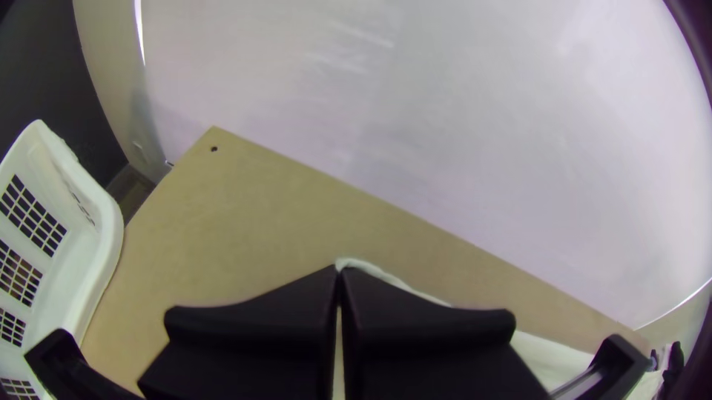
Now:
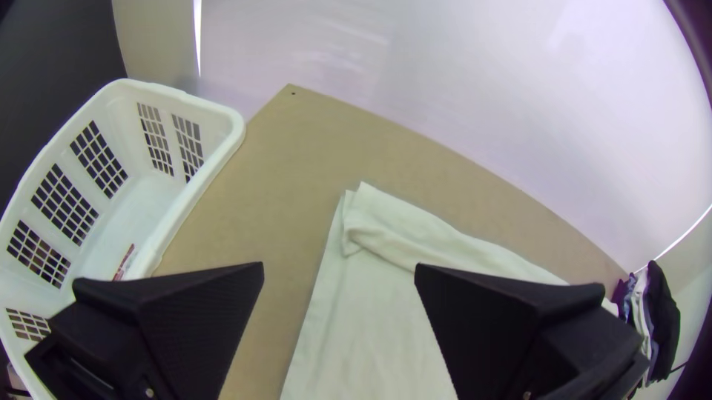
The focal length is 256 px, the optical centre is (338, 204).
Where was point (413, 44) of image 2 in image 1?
[441, 52]
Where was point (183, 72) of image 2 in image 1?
[137, 88]
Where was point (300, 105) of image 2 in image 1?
[220, 177]
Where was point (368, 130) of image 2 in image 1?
[340, 236]
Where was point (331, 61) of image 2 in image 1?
[299, 79]
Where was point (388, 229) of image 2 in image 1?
out of view
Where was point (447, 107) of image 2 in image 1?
[487, 165]
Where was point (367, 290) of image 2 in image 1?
out of view
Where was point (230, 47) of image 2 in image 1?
[171, 58]
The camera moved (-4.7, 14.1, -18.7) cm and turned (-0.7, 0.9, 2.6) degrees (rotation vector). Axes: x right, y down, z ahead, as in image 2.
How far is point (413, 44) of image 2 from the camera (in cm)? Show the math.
Match in image 1: (441, 52)
Lens distortion: too large to triangulate
Estimated depth ≈ 39.2 cm
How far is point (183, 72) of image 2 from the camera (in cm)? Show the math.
Match in image 1: (137, 88)
Lens distortion: too large to triangulate
Estimated depth ≈ 62.9 cm
